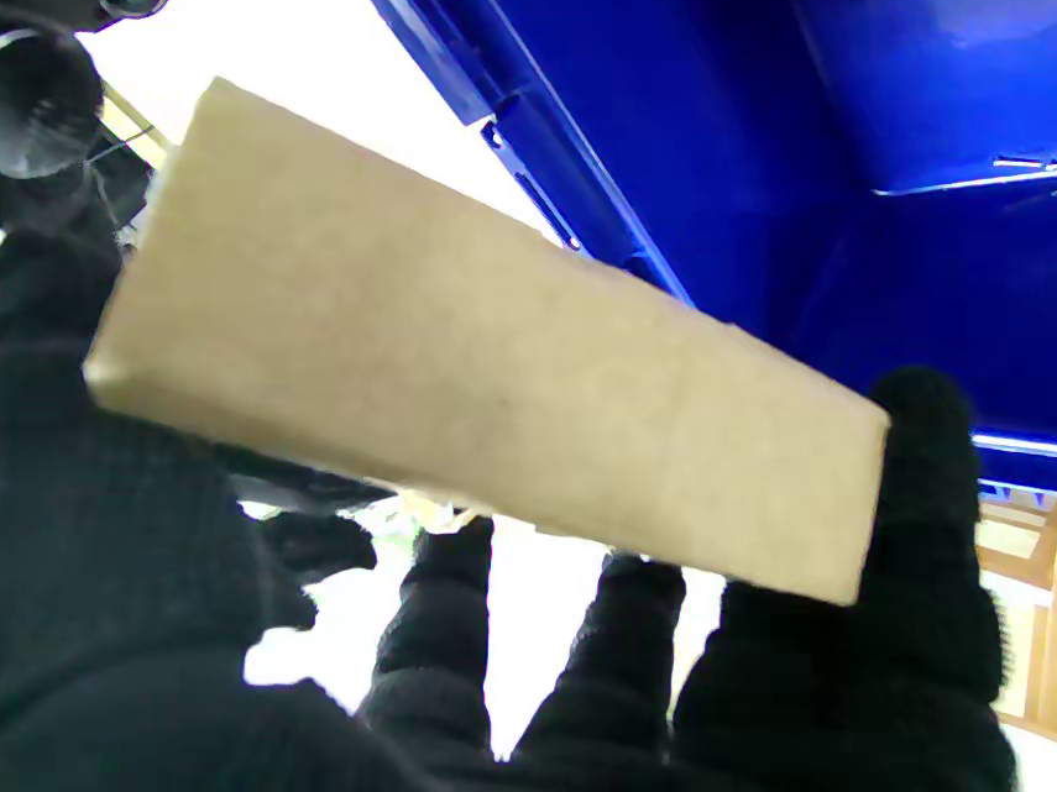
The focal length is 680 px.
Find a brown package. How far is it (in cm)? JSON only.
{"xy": [355, 330], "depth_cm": 7.4}
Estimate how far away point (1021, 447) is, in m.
0.220
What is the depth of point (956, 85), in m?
0.267
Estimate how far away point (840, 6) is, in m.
0.266
